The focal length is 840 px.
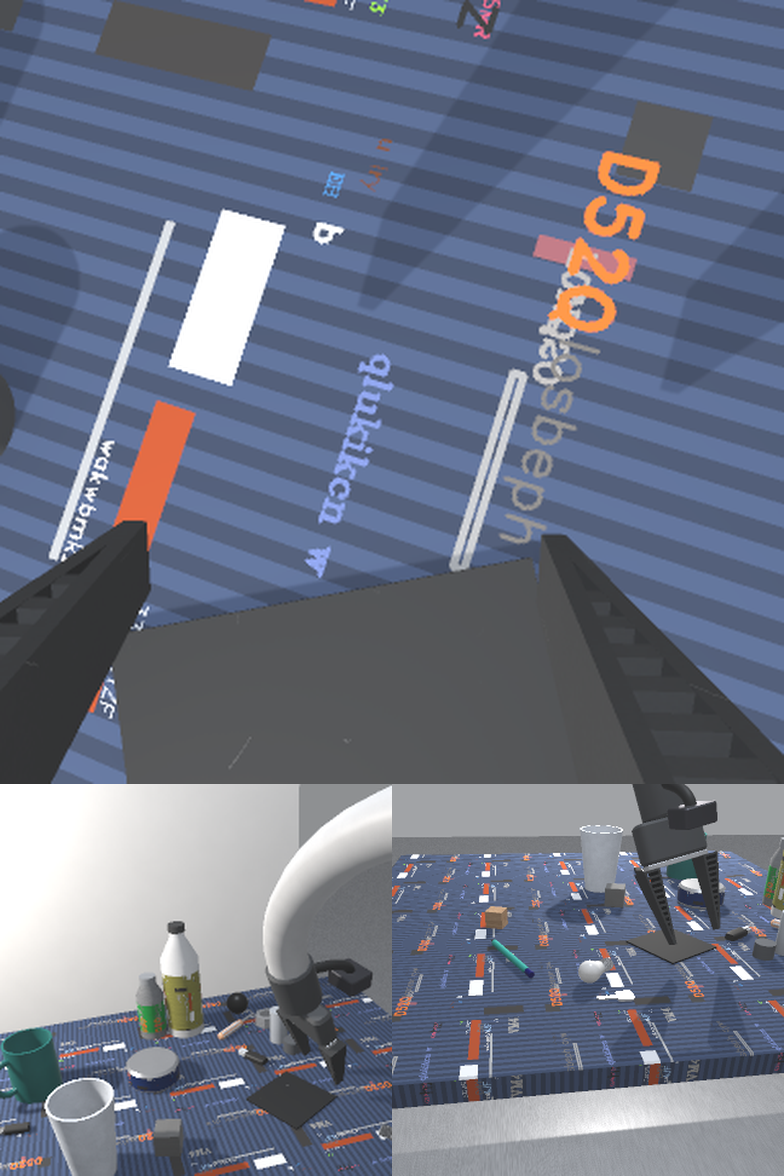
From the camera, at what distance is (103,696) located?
18.8cm

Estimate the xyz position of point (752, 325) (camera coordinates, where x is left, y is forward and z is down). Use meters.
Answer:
(-0.075, 0.175, -0.014)

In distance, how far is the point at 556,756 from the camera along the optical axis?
168mm

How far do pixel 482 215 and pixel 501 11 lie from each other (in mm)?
49

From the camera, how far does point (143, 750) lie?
182 millimetres

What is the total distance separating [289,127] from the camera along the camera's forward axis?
19.9 cm

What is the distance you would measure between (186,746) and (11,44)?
6.94 inches

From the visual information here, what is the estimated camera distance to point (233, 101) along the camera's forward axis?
0.203 metres

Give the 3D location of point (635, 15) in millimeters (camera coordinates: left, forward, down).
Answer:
(-54, 188, -84)

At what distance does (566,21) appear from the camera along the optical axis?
19.1 centimetres

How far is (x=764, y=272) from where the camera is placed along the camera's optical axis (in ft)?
0.578

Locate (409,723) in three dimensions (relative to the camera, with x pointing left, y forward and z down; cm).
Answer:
(-0.4, 17.4, 6.8)

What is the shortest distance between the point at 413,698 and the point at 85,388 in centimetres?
10.3

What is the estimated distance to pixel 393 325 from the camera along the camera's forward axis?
18.8cm

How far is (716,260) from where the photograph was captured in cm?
17.8
